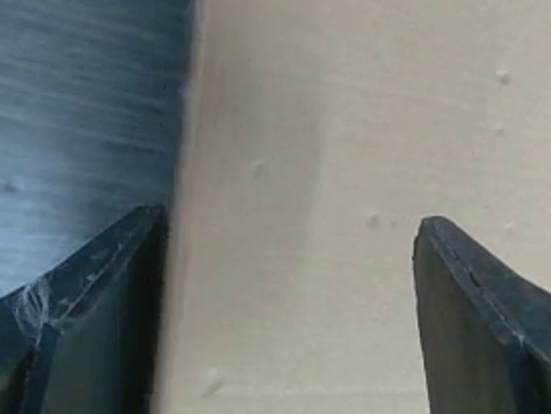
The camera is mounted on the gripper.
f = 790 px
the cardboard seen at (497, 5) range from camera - 23 centimetres.
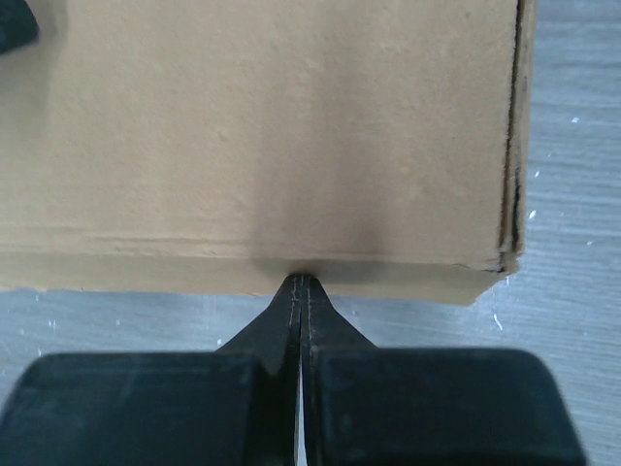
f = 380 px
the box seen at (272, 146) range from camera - 13 centimetres.
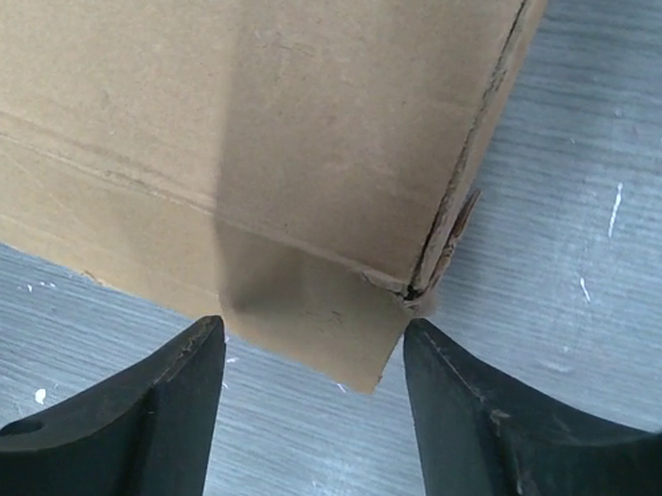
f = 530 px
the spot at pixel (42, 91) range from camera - 14 centimetres.
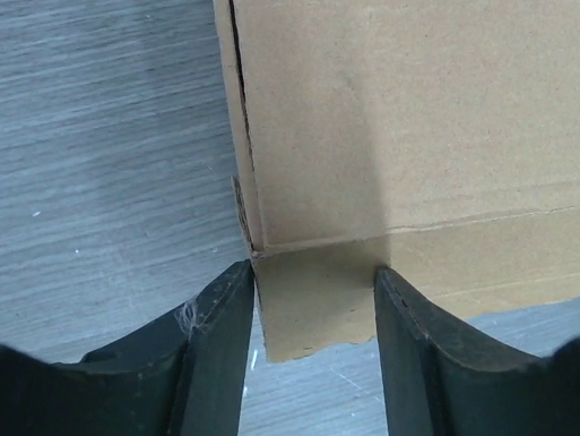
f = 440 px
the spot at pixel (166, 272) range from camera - 20 centimetres.
